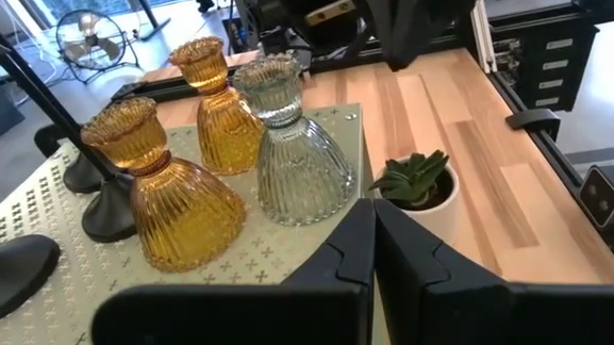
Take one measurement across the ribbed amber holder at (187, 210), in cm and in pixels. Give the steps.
Real span ≈ 10.7 cm
Opposite edges: (125, 102), (210, 259)
Span in pixels = √((210 − 125)² + (259 − 102)²) = 179 px
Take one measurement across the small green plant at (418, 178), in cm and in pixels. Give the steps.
Real span ≈ 5.3 cm
Opposite edges: (389, 160), (436, 189)
Span in pixels = √((436 − 389)² + (189 − 160)²) = 55 px
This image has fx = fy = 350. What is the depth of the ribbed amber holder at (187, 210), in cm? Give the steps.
Distance = focal length × real span / span in pixels = 350 × 10.7 / 179 = 20.9 cm
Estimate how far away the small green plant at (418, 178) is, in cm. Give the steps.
Distance = focal length × real span / span in pixels = 350 × 5.3 / 55 = 33.7 cm
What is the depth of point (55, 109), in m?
0.22
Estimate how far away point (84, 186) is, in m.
0.29
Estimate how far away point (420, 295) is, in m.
0.06
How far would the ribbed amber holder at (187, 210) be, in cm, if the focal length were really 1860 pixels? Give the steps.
Distance = focal length × real span / span in pixels = 1860 × 10.7 / 179 = 111.2 cm
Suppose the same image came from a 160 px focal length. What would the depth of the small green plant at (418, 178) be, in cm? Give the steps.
Distance = focal length × real span / span in pixels = 160 × 5.3 / 55 = 15.4 cm
